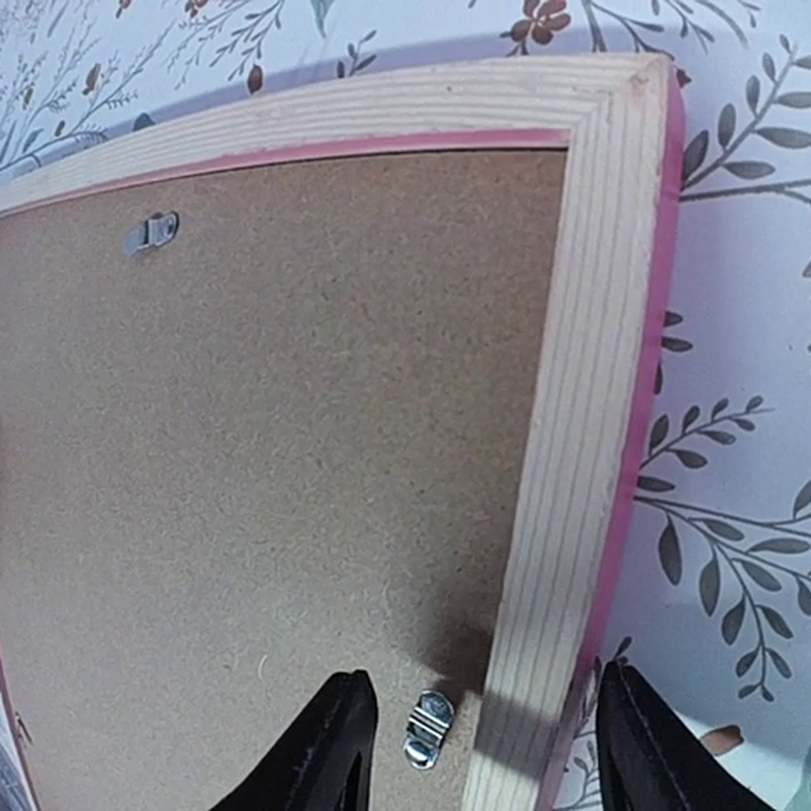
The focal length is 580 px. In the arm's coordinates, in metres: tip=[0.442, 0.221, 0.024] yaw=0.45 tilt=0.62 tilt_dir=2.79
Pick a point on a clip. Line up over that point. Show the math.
Clip: at (428, 727)
Where the gripper would land: (481, 696)
Gap right in the image ≈ -0.015 m
Gap up in the image ≈ -0.014 m
Image right, in the arm's axes = (cos(yaw), sin(yaw)) = (cos(0.45), sin(0.45)) = (0.900, 0.435)
Image up, in the arm's axes = (-sin(yaw), cos(yaw)) = (-0.435, 0.900)
Move = gap right · image right + gap up · image up = -0.015 · (0.900, 0.435) + (-0.014) · (-0.435, 0.900) = (-0.007, -0.019) m
Goal = tip + move = (0.442, 0.221) + (-0.007, -0.019) = (0.435, 0.202) m
Length of the move = √((-0.007)² + (-0.019)²) = 0.02025 m
Lined up to begin with (within 0.02 m)? 0.02025 ≥ 0.02, so no
